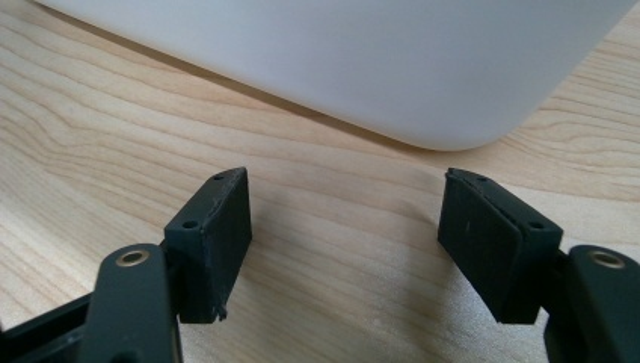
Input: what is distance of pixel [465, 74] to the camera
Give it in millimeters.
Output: 80 mm
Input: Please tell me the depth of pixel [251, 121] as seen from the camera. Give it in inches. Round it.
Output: 5 in
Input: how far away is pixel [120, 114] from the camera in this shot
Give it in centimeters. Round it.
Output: 13 cm
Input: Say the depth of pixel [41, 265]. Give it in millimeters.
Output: 100 mm
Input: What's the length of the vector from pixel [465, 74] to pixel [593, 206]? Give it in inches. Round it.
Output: 3 in
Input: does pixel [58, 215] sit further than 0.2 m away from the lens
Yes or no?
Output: no
